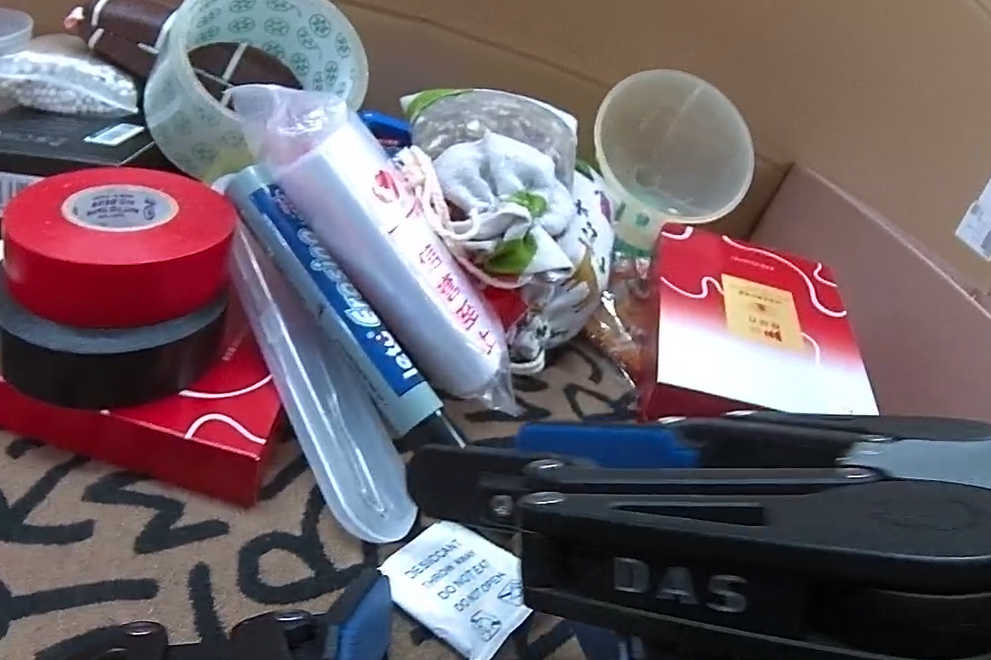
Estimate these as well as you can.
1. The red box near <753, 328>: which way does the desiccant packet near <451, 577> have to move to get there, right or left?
right
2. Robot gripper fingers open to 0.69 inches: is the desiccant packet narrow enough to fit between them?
no
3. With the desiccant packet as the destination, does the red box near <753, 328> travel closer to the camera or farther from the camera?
closer
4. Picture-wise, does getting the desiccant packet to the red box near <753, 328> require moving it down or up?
up
